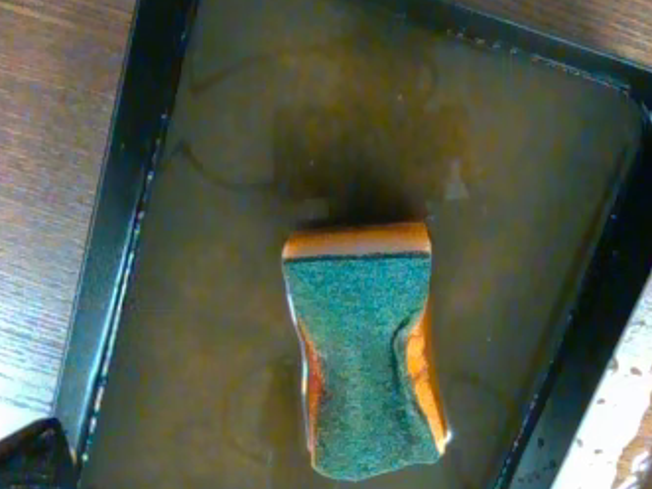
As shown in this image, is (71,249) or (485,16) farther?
(71,249)

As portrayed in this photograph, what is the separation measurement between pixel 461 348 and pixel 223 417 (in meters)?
0.107

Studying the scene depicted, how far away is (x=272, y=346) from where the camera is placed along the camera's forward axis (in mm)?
272

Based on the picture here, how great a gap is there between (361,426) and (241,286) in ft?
0.241

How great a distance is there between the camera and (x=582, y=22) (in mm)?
229

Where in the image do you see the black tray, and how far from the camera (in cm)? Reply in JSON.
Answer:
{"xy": [127, 223], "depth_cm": 25.6}

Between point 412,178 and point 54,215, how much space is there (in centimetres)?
14.3

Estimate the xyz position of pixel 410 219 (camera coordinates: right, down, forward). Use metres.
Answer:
(0.034, -0.010, 0.253)

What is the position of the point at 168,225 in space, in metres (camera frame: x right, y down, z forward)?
(-0.061, -0.008, 0.260)

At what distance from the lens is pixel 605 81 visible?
0.229 metres

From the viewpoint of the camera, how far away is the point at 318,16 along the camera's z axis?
0.766ft

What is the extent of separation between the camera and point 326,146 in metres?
0.247

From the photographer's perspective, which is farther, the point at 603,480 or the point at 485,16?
the point at 603,480

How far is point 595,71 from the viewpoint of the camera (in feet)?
0.731

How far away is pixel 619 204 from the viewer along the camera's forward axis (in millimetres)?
241

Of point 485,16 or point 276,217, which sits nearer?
point 485,16

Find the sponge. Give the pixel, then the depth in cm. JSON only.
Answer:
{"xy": [363, 342], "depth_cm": 23.8}

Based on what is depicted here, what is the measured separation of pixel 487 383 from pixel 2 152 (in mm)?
216

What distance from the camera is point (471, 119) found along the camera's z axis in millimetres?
239
